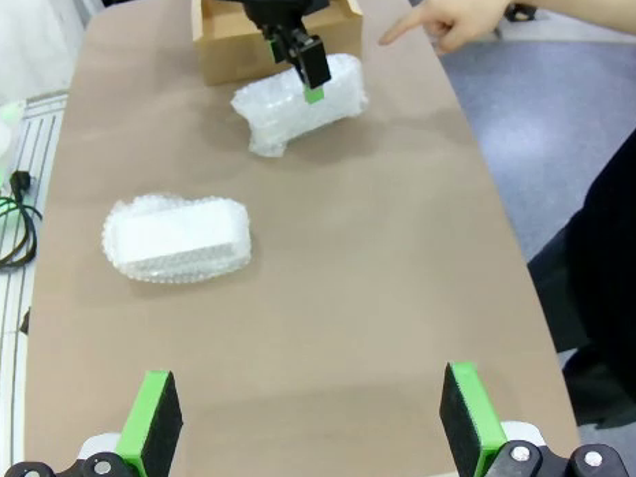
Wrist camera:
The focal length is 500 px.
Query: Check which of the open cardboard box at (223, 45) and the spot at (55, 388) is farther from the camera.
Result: the open cardboard box at (223, 45)
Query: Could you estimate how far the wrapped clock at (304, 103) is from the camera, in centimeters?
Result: 60.4 centimeters
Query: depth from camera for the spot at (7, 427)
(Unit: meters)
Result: 0.589 meters
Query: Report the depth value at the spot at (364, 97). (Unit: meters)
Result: 0.681 meters
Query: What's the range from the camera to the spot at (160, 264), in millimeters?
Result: 500 millimeters
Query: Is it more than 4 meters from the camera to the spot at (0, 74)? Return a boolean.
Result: false
